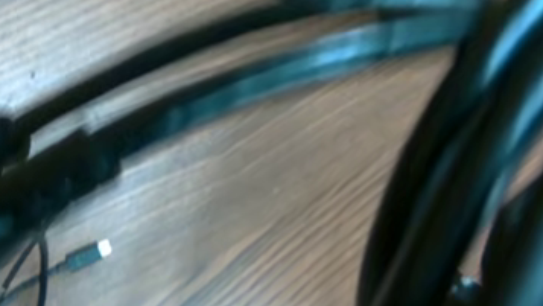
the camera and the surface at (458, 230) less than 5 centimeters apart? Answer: no
